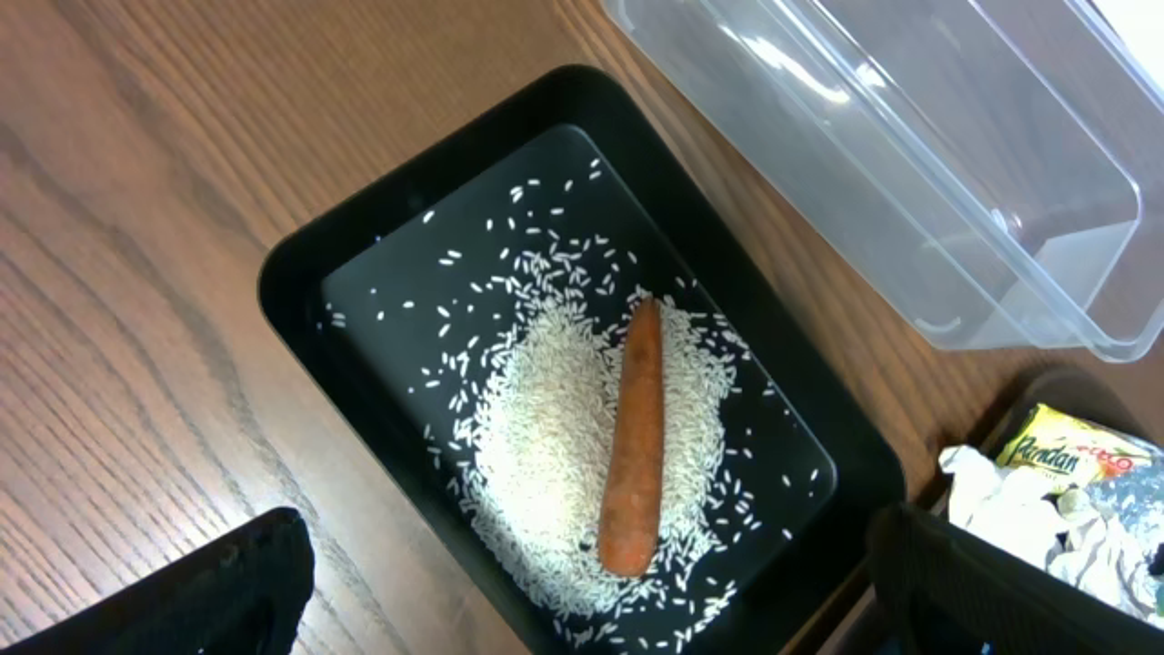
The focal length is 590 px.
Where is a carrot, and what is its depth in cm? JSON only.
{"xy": [632, 499], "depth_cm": 26.4}
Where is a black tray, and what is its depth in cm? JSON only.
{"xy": [568, 126], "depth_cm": 30.5}
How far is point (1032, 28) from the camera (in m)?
0.35
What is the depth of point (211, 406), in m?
0.26
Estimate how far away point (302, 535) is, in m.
0.10
